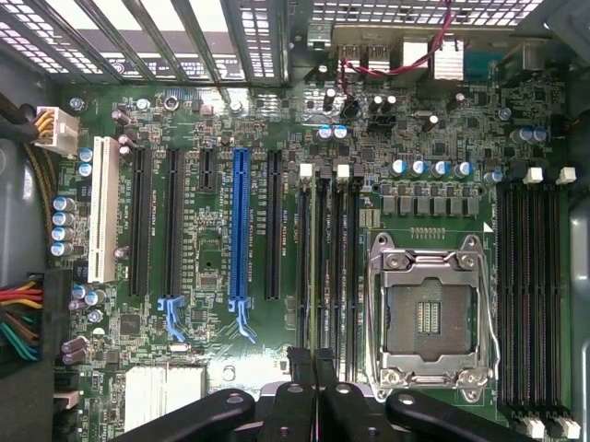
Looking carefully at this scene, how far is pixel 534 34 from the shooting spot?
20.0 cm

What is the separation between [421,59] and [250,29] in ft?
0.318

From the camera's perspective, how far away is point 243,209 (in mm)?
222

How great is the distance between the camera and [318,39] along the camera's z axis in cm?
20.4

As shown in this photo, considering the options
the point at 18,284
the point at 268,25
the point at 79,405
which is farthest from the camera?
the point at 79,405

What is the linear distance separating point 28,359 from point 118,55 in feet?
0.566

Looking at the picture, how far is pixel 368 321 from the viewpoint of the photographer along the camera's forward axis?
22.2cm

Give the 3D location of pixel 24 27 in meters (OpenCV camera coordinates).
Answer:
(-0.127, -0.094, 0.170)

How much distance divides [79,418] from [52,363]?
0.128ft

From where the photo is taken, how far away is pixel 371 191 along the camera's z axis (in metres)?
0.228

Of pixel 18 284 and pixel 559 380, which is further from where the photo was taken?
pixel 559 380

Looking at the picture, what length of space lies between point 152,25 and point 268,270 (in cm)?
14.2

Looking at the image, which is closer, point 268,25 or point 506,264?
point 268,25

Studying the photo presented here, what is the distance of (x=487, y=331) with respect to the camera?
0.730 ft

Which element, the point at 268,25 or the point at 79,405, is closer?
the point at 268,25

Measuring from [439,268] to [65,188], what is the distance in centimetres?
23.6

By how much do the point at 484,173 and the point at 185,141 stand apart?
0.623 feet

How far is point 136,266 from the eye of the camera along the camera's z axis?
0.718 feet

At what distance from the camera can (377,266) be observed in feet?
0.731

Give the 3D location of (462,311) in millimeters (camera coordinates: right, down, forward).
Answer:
(104, 53, 222)

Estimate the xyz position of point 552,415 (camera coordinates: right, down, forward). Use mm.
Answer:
(153, 113, 213)

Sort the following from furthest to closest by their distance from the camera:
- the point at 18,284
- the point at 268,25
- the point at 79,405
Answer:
the point at 79,405, the point at 18,284, the point at 268,25

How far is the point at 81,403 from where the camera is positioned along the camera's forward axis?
0.219m
